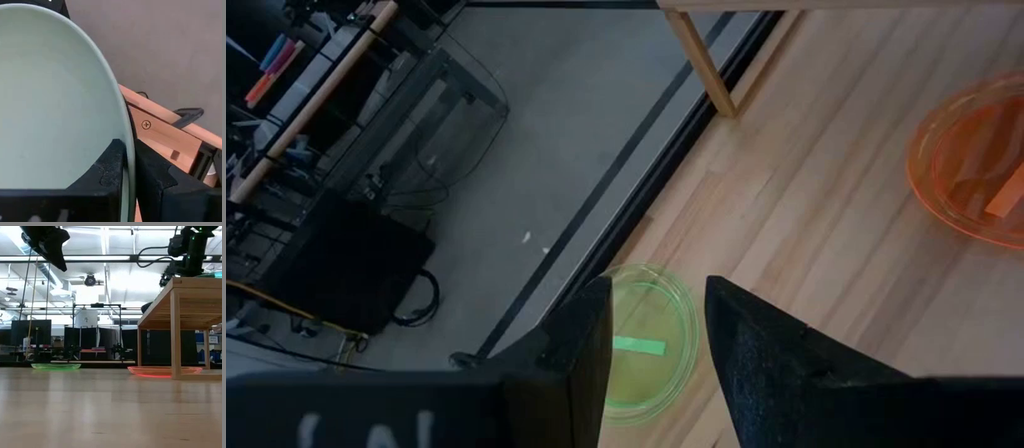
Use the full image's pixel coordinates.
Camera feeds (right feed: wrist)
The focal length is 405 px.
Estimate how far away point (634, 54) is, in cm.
225.8
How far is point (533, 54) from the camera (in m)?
2.916
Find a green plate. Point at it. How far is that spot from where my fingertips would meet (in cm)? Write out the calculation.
Where the fingertips would meet: pixel (665, 298), depth ≈ 11.0 cm
Green plate: pixel (644, 336), depth ≈ 39.5 cm
Forward = object depth - fingertip depth = 39.5 - 11.0 = 28.5 cm
Right of the fingertips ≈ 0.6 cm
Down from the fingertips ≈ 8.7 cm
Straight-line distance = √(forward² + right² + down²) = √(28.5² + 0.6² + 8.7²) = 29.8 cm
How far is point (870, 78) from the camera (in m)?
0.398
